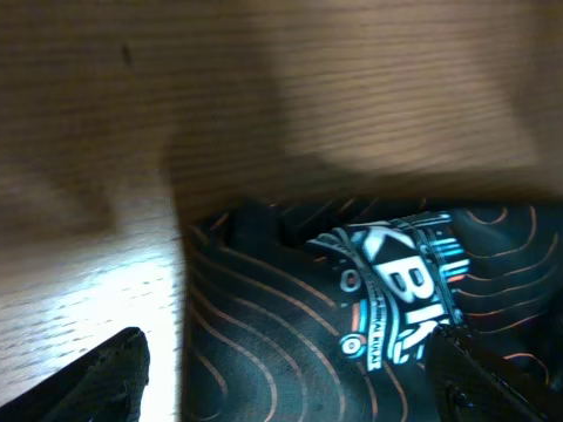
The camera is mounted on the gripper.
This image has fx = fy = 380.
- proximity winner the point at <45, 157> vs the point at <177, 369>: the point at <45, 157>
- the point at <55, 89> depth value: 4.3 inches
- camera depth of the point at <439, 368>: 3.5 inches
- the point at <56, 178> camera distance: 4.5 inches
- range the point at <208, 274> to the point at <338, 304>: 1.7 inches
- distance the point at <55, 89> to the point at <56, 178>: 1.0 inches
